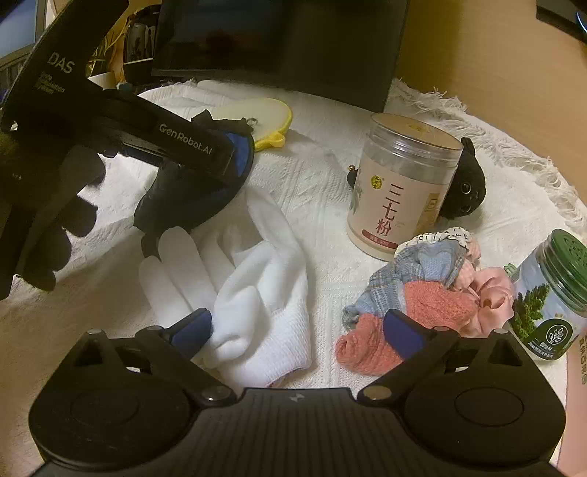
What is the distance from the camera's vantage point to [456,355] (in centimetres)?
7.6

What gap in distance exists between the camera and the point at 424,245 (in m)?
0.155

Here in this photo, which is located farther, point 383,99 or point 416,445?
point 383,99

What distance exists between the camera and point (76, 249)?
0.193 meters

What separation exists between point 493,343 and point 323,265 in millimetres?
150

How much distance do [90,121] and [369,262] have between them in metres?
0.213

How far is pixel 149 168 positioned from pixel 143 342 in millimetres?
261

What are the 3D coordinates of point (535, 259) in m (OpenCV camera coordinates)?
(0.166, 0.009, 0.142)

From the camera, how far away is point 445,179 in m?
0.177

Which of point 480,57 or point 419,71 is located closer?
point 480,57

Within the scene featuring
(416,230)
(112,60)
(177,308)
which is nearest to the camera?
(177,308)

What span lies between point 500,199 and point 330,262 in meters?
0.211

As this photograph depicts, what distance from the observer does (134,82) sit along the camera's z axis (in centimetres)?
64.9

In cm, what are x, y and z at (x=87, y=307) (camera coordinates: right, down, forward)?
(-15.3, 4.4, 15.4)

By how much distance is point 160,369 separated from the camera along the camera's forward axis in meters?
0.063

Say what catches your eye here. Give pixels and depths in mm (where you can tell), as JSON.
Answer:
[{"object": "powder jar", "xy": [400, 184], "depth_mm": 179}, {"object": "black plush toy", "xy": [466, 187], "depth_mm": 210}, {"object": "green-lidded jar", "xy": [550, 294]}, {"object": "white fringed cloth", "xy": [422, 106], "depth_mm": 296}]

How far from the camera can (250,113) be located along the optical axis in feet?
0.857

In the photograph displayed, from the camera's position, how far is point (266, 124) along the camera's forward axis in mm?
246
